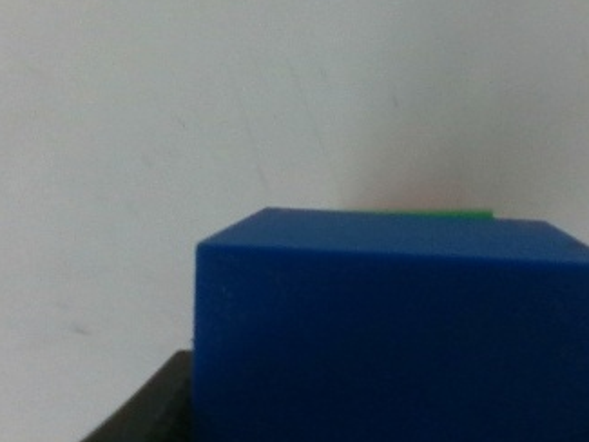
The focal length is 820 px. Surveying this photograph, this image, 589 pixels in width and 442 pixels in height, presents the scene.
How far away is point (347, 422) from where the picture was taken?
0.388 feet

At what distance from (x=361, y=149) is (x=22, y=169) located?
0.124 m

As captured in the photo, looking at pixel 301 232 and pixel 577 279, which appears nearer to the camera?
pixel 577 279

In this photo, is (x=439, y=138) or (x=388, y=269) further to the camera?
(x=439, y=138)

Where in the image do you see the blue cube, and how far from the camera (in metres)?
[408, 368], 0.118 metres

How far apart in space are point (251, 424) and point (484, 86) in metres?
0.211

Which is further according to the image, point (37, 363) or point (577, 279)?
point (37, 363)

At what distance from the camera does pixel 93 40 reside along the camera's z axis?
0.307 m

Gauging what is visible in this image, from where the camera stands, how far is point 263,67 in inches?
11.87

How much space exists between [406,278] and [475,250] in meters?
0.013

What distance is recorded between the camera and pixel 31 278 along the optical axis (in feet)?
1.005

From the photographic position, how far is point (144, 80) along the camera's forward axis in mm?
305

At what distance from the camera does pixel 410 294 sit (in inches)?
4.67

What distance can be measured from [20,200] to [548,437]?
0.783 feet

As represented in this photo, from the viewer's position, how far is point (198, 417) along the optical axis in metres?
0.114

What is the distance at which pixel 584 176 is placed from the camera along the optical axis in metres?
0.292

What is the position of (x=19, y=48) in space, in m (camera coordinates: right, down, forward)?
(-0.101, -0.064, 0.309)

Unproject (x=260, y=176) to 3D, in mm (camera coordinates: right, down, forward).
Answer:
(-13, -16, 300)
